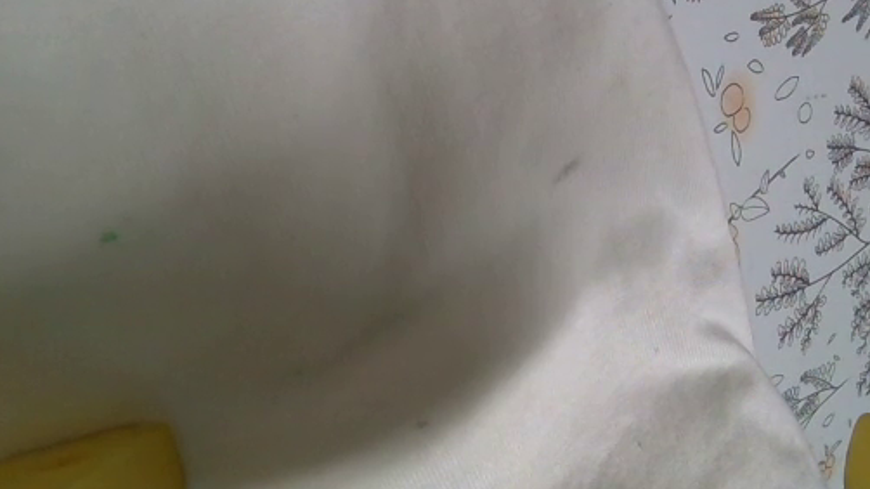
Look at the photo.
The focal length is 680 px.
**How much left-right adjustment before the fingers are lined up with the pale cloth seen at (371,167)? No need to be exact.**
22 millimetres left

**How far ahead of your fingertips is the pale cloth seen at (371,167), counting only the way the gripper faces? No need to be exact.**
~32 millimetres

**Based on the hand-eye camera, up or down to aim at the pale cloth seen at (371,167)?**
up

